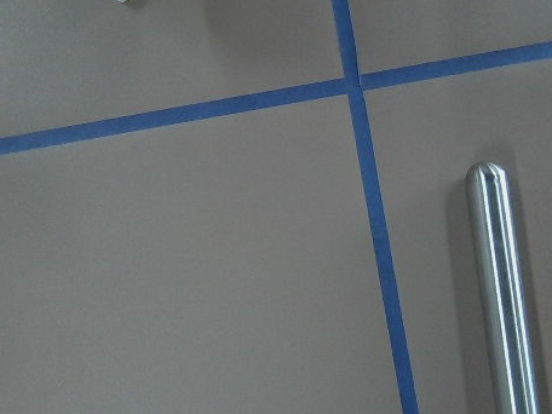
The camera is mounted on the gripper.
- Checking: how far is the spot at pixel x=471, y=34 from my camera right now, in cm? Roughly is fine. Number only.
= 34
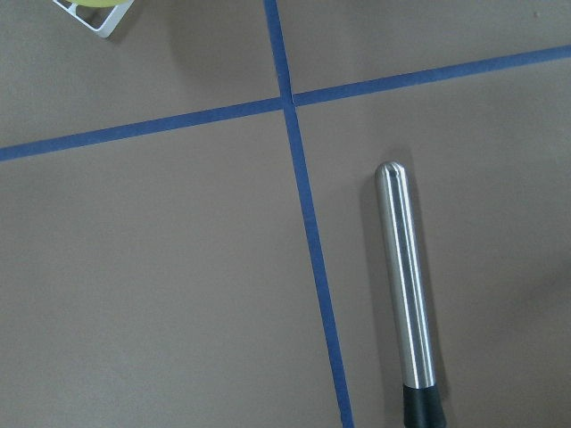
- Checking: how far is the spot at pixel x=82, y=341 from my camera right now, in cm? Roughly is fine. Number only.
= 33
